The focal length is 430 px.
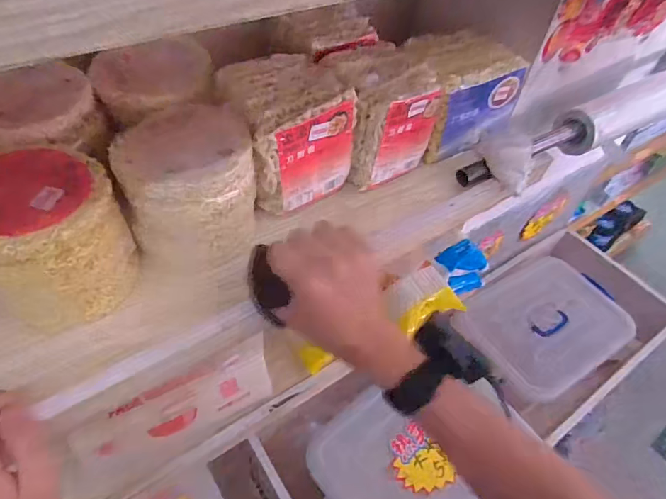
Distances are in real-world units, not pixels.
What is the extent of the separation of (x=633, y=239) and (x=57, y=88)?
7.628 ft

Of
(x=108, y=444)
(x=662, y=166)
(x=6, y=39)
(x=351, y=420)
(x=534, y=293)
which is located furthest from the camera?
(x=662, y=166)

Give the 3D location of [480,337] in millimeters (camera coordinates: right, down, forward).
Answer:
(317, 189, 937)

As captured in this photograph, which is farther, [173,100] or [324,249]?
[173,100]

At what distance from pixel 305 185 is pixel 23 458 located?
32.3 centimetres

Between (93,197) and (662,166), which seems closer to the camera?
(93,197)

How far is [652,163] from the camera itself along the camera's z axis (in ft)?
4.819

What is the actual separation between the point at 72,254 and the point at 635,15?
0.740 meters

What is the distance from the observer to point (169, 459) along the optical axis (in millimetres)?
553

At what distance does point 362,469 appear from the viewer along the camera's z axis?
0.734 metres

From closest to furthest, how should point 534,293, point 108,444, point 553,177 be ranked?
point 108,444
point 553,177
point 534,293

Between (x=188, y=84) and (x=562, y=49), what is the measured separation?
1.550ft

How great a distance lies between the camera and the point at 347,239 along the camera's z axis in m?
0.393

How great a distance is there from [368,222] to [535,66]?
304mm

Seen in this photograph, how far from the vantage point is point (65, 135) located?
397 millimetres

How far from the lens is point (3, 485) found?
288 mm

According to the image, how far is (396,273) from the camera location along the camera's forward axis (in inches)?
25.11

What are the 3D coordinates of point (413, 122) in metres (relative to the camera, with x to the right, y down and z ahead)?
(0.085, -0.134, 0.461)

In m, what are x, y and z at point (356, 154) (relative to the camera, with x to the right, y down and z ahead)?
(0.027, -0.106, 0.487)

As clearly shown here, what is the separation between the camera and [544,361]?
2.977 feet

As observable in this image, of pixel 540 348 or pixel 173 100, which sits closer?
pixel 173 100

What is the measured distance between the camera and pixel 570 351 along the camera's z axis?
0.925 metres

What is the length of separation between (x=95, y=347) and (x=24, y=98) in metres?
0.235
